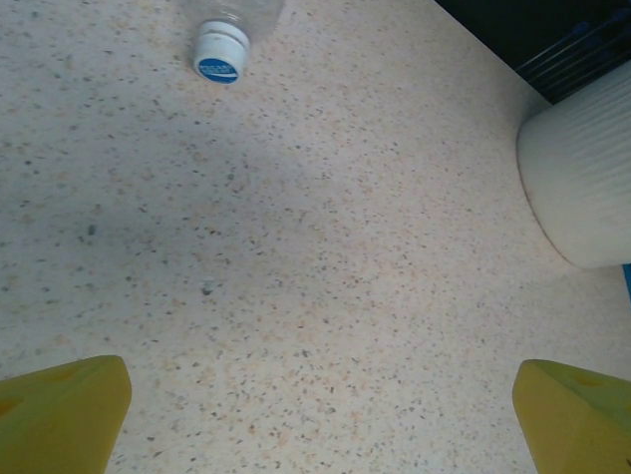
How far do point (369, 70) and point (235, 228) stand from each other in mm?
218

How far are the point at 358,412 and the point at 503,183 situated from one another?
33.1 cm

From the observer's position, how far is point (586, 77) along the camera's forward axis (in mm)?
590

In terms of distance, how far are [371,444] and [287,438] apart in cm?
6.2

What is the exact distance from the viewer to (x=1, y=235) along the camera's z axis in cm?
16.7

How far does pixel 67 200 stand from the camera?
0.185 metres

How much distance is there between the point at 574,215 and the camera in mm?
441

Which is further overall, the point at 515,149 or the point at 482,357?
the point at 515,149

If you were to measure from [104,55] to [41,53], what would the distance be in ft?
0.098

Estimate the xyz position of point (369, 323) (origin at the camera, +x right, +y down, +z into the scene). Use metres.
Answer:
(0.038, 0.061, 0.272)

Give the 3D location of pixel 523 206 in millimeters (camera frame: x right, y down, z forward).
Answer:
(250, -37, 463)

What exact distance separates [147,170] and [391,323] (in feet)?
0.632

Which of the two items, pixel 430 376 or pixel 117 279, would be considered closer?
pixel 117 279

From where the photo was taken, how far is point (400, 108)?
37.0cm

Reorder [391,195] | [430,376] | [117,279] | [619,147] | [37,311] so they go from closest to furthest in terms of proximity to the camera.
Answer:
[37,311] → [117,279] → [430,376] → [391,195] → [619,147]

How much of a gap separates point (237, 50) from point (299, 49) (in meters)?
0.097

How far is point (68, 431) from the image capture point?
0.244 feet

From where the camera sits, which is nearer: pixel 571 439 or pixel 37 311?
pixel 571 439

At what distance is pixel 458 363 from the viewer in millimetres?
314

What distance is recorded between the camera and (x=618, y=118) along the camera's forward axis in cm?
39.6

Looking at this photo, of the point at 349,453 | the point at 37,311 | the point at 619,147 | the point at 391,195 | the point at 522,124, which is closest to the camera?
the point at 37,311

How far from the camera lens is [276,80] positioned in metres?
0.287

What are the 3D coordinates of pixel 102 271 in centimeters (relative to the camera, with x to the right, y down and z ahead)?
(-10.2, 1.7, 18.5)
